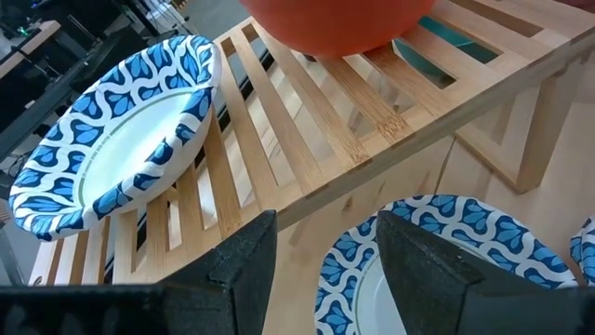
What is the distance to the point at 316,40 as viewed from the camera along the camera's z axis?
19.1 cm

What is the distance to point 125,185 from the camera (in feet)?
0.54

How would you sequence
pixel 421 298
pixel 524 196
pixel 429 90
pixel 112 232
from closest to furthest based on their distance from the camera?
pixel 421 298 → pixel 429 90 → pixel 112 232 → pixel 524 196

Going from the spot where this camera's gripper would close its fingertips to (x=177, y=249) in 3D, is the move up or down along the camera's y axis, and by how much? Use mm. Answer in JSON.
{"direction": "down", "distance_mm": 29}

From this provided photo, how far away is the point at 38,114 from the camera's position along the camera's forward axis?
2.13m

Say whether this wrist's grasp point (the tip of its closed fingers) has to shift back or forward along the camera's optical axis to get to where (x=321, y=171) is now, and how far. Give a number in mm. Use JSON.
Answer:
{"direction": "forward", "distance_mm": 63}

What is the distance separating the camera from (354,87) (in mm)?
198

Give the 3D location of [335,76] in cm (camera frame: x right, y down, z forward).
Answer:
(2.5, -6.6, 21.1)

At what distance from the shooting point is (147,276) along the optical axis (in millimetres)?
179

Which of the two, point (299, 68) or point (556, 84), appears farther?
point (299, 68)

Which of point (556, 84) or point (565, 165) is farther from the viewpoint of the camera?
point (565, 165)

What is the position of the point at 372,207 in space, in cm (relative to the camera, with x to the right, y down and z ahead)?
(8.3, 4.3, 34.6)

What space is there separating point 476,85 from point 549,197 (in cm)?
18.6

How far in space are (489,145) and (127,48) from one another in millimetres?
2302

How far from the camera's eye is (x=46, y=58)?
6.844ft

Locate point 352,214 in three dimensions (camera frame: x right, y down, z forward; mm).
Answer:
(61, 51, 349)

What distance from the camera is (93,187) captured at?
250mm

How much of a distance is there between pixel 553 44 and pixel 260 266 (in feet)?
0.62

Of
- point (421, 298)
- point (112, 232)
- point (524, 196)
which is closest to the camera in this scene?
point (421, 298)

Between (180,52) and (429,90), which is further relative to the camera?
(180,52)

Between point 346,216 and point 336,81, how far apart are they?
183 millimetres

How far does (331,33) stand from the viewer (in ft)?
0.60

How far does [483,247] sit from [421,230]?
21.2 cm

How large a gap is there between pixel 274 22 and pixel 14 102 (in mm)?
2769

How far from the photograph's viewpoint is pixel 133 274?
186mm

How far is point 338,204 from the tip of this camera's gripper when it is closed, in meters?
0.26

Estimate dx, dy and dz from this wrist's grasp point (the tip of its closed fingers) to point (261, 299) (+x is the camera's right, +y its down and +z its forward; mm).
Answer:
(-21, 17, -26)
